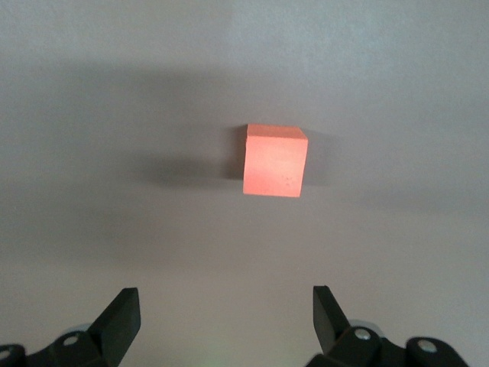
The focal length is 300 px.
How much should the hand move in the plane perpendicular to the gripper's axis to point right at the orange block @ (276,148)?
right: 0.041 m and up: 0.080 m
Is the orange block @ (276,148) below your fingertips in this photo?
no
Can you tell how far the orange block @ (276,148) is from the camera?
about 0.288 m
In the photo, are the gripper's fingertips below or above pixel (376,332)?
above
